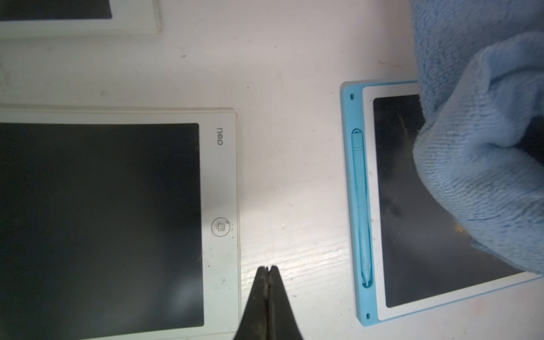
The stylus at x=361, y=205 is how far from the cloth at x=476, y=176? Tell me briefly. distance from the cloth at x=476, y=176 to the stylus at x=361, y=205 is roughly 7.7 centimetres
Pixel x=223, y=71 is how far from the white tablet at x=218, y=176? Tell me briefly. distance from the white tablet at x=218, y=176 to pixel x=223, y=71 is roughly 7.0 centimetres
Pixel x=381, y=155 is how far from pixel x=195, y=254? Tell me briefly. distance from pixel x=195, y=254 to pixel x=381, y=155 is roughly 16.3 centimetres
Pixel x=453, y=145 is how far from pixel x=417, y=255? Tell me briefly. distance from pixel x=417, y=255 to pixel x=453, y=145 is roughly 12.6 centimetres
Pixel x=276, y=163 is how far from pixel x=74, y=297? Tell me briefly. distance from pixel x=74, y=297 to pixel x=276, y=163 is roughly 16.2 centimetres
